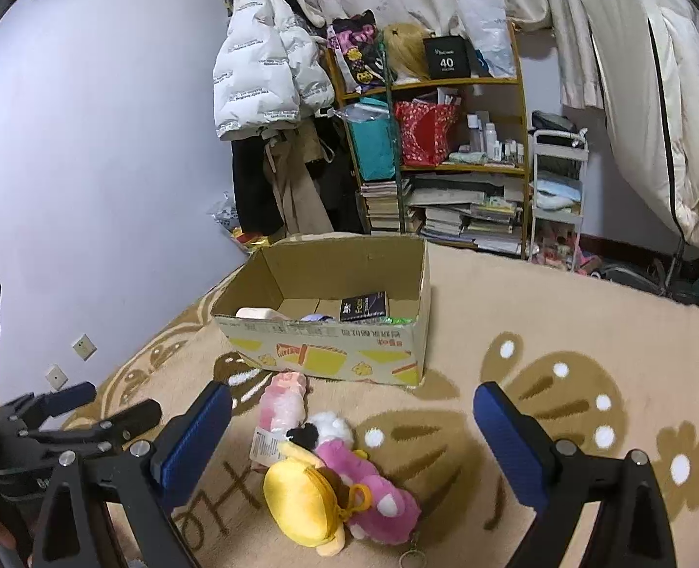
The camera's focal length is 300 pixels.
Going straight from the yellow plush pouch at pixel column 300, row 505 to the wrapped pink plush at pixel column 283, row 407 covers 13 centimeters.
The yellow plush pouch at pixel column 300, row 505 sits 20 centimeters from the camera.
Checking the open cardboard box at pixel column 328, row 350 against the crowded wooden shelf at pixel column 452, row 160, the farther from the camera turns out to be the crowded wooden shelf.
